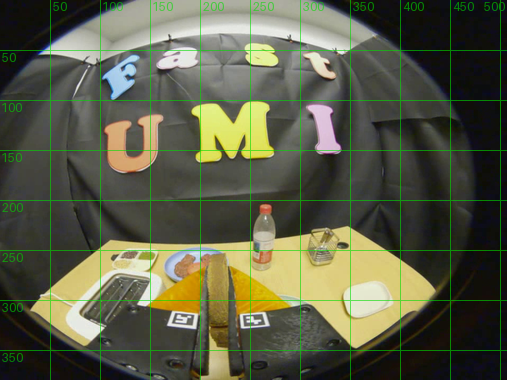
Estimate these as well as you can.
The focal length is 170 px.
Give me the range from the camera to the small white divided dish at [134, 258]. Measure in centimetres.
Roughly 44.1 centimeters.

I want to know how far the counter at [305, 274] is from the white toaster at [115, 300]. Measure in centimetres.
Close to 48.2 centimeters.

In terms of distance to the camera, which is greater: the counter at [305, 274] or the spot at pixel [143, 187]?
My answer is the spot at pixel [143, 187].

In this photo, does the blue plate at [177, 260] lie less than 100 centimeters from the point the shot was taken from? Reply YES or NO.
YES

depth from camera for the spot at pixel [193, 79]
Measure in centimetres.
Close to 63.0 centimeters.

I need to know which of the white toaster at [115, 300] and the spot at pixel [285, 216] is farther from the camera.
Farther: the spot at pixel [285, 216]

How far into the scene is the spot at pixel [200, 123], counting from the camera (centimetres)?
The camera is 68.1 centimeters from the spot at pixel [200, 123].

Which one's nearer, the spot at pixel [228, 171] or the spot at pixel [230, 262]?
That's the spot at pixel [230, 262].

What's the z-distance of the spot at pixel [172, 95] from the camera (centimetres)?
That's 62.7 centimeters.

